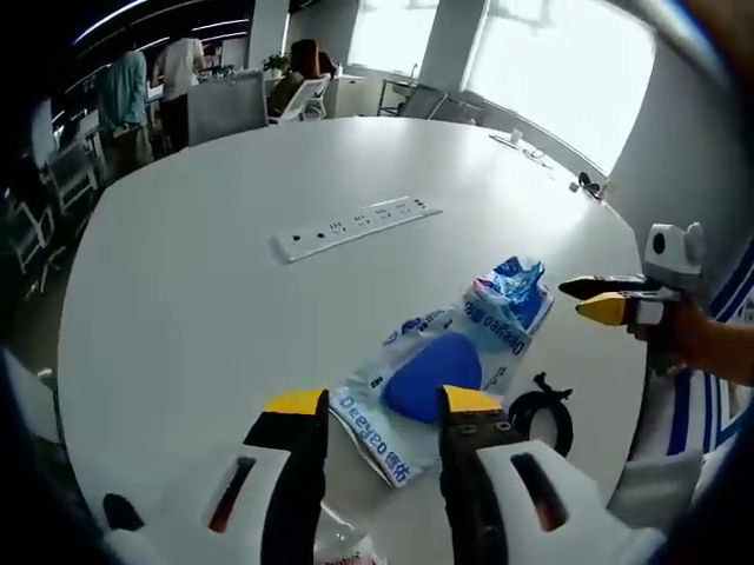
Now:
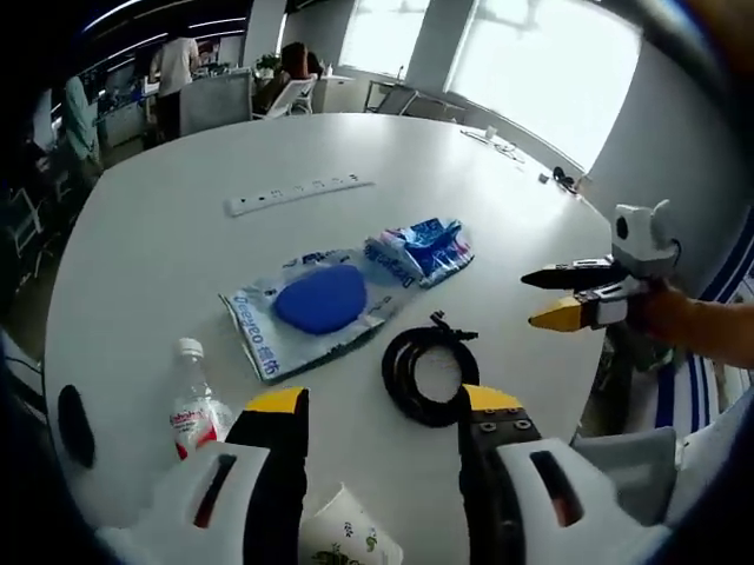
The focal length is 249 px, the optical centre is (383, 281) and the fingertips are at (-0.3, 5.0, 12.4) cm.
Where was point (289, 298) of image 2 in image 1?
[402, 387]
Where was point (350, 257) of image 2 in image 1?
[453, 320]
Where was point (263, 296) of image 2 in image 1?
[370, 388]
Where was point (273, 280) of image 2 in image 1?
[377, 365]
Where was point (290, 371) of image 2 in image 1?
[422, 471]
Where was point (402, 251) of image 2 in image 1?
[503, 308]
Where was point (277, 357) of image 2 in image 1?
[404, 460]
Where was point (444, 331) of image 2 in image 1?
[547, 393]
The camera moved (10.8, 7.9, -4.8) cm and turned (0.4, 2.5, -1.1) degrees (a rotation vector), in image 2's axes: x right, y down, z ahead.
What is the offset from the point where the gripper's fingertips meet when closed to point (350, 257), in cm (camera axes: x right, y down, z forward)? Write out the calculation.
Same point in image 1: (453, 320)
Lens distortion: small
Without the rotation = (453, 320) rotated by (-0.4, -2.5, 1.1) degrees = (441, 323)
Shift in x = 441 − 350 = 91 px
Pixels from centre = 441 − 383 = 58 px
Depth = (focal length × move right − pixels from centre × move ahead) / shift = (249 × 10.8 − 58 × (-4.8)) / 91 = (2689.2 − (-278.4)) / 91 = 2967.6 / 91 = 32.6 cm
Right of the camera = (x − centre x) × depth / focal length = (350 − 383) × 32.6 / 249 = -4.3 cm
Down from the camera = (y − centre y) × depth / focal length = (257 − 281) × 32.6 / 249 = -3.1 cm
From the fingertips = (right, down, depth) − fingertips = (-4.3, -3.1, 32.6) − (-0.3, 5.0, 12.4) = (-4.0, -8.1, 20.2) cm
Between the fingers? no
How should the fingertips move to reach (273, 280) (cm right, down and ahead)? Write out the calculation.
Same point in image 1: (377, 365)
Lens distortion: too large to triangulate
Estimated depth ≈ 26.6 cm
Right of the camera ≈ -12.6 cm
Down from the camera ≈ 0.0 cm
From the fingertips = (right, down, depth) − fingertips = (-12.6, 0.0, 26.6) − (-0.3, 5.0, 12.4) = (-12.3, -5.0, 14.2) cm
Between the fingers? no
